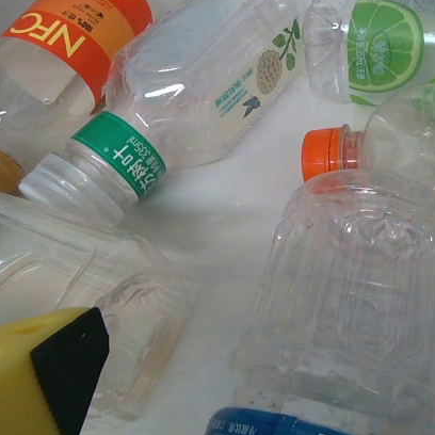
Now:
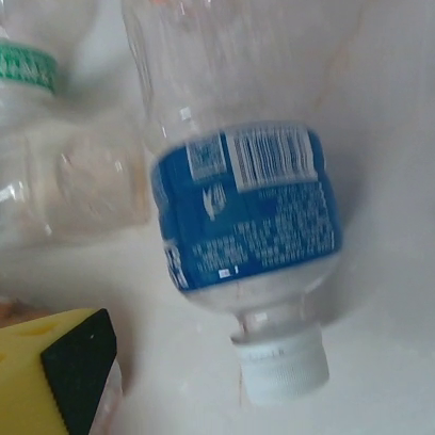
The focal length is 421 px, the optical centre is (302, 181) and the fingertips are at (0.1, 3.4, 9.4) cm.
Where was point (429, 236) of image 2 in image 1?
out of view
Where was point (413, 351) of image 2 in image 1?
out of view
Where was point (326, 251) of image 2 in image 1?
out of view
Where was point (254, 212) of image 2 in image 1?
out of view
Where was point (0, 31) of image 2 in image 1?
[140, 121]
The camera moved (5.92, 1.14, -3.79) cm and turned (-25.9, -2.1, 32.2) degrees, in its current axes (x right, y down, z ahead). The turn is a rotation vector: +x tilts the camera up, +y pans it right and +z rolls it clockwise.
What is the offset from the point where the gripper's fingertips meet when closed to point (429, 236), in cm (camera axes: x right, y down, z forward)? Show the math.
In image 1: out of view, so can't triangulate
Depth ≈ 16.3 cm
Right of the camera = (x - centre x) × depth / focal length = (429 - 302) × 16.3 / 421 = 4.9 cm
Down from the camera = (y - centre y) × depth / focal length = (236 - 181) × 16.3 / 421 = 2.1 cm
From the fingertips = (right, down, depth) - fingertips = (4.9, 2.1, 16.3) - (0.1, 3.4, 9.4) = (4.8, -1.3, 6.9) cm
Between the fingers? no
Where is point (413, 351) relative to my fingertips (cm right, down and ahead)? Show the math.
In image 1: out of view, so can't triangulate
Depth ≈ 16.1 cm
Right of the camera = (x - centre x) × depth / focal length = (413 - 302) × 16.1 / 421 = 4.2 cm
Down from the camera = (y - centre y) × depth / focal length = (351 - 181) × 16.1 / 421 = 6.5 cm
From the fingertips = (right, down, depth) - fingertips = (4.2, 6.5, 16.1) - (0.1, 3.4, 9.4) = (4.1, 3.1, 6.7) cm
Between the fingers? no
